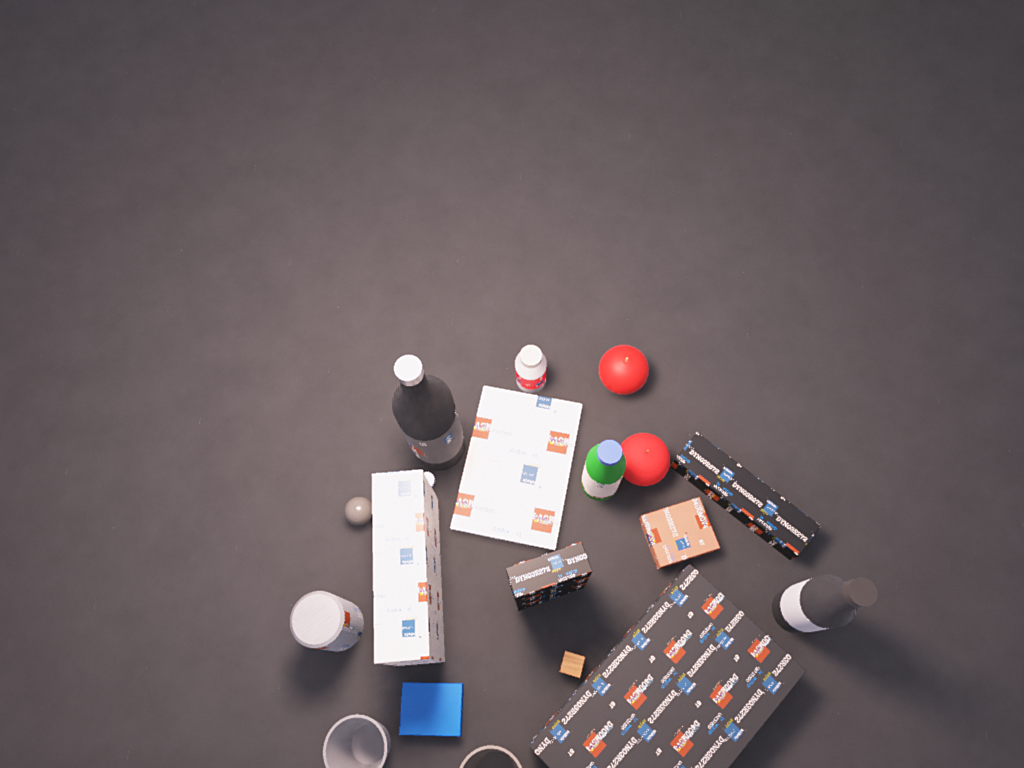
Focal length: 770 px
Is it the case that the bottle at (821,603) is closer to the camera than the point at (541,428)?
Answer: Yes
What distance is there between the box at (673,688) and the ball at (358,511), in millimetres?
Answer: 467
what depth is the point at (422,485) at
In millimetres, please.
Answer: 939
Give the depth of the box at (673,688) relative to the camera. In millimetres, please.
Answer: 946
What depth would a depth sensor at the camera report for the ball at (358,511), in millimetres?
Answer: 1056
